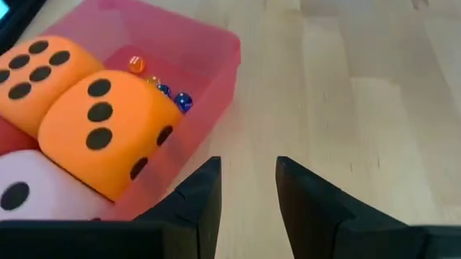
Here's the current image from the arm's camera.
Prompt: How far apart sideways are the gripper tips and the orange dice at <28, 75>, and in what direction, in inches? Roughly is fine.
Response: Roughly 6 inches left.

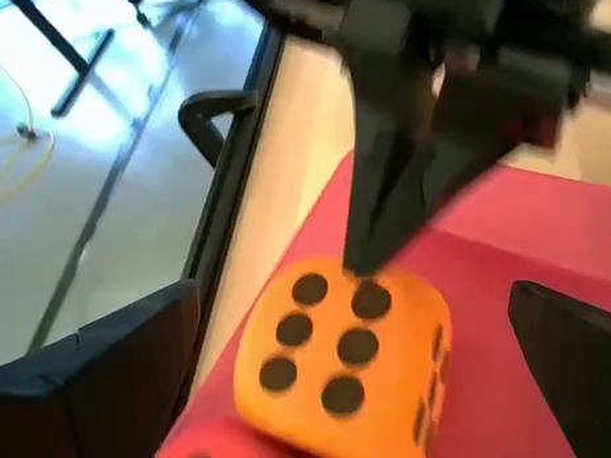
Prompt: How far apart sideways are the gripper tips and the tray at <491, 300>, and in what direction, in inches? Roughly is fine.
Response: Roughly 4 inches right.

